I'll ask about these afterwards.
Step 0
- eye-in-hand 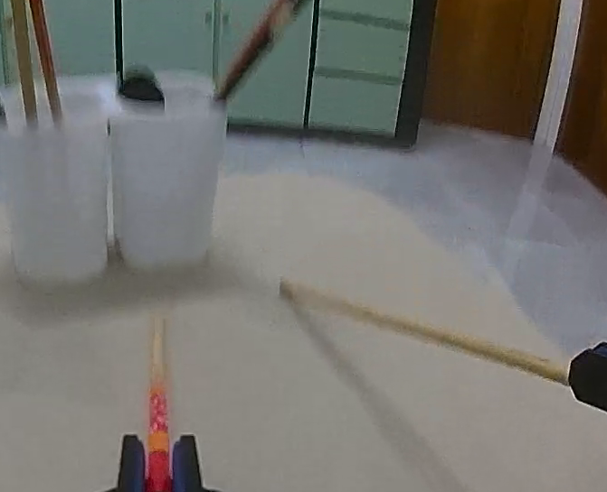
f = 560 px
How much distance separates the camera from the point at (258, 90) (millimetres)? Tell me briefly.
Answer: Roughly 2123 millimetres.
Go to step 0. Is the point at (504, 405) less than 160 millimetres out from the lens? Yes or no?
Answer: No.
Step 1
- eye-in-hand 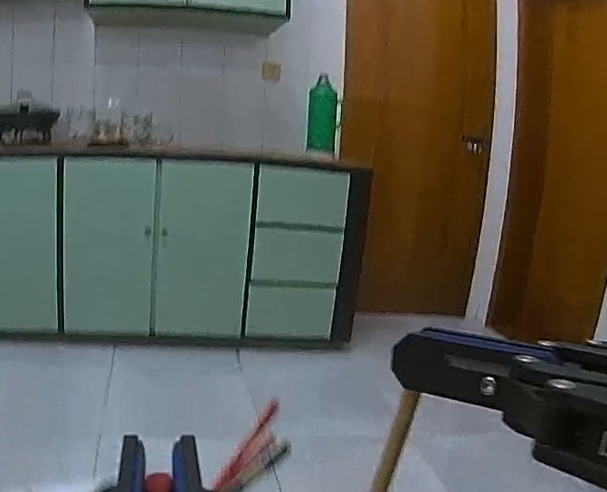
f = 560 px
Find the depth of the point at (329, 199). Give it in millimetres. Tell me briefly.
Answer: Close to 2196 millimetres.
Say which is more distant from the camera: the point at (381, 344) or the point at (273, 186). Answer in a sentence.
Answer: The point at (381, 344) is farther.
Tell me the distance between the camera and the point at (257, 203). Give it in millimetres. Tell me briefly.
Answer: About 2128 millimetres.
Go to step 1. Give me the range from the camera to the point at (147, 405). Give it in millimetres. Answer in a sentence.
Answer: The depth is 1689 millimetres.
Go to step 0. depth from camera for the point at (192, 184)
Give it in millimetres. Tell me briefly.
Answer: Around 361 millimetres.
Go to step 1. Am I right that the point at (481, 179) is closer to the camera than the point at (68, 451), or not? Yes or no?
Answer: No.
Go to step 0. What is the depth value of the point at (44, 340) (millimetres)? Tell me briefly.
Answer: Estimated at 300 millimetres.
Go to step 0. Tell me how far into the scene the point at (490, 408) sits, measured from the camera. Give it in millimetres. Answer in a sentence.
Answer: I'd say 315 millimetres.
